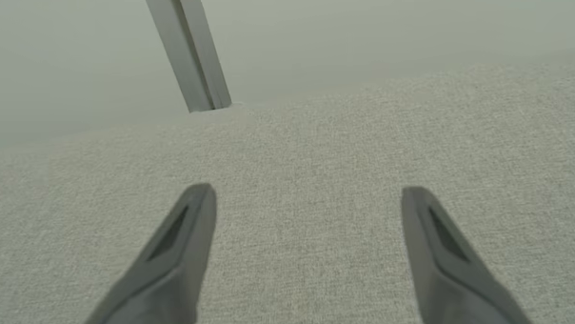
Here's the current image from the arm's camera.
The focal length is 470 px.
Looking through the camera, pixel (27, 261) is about 12.2 in away.
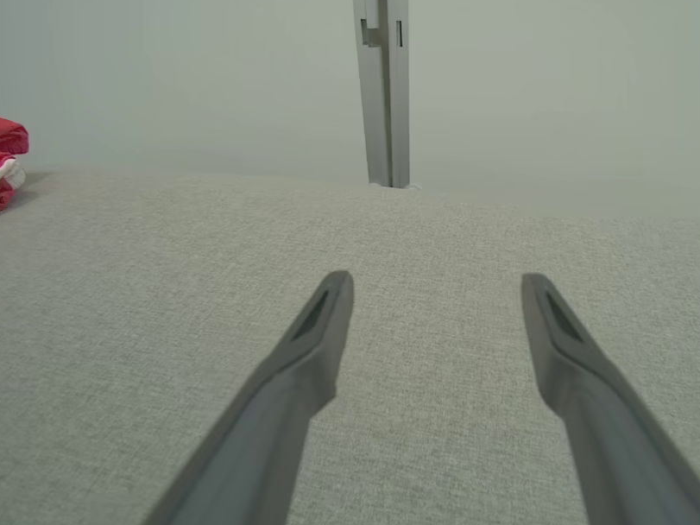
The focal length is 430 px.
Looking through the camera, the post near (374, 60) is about 26.0 in away.
